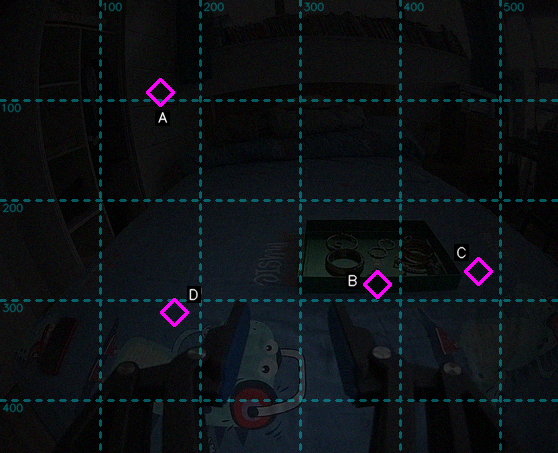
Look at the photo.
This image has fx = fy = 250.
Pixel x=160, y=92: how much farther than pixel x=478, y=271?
~45.0 in
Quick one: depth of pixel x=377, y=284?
~14.5 in
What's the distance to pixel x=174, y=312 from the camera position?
~15.6 in
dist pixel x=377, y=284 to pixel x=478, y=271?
~10.1 in
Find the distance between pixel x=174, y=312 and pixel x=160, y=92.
~70.9 in
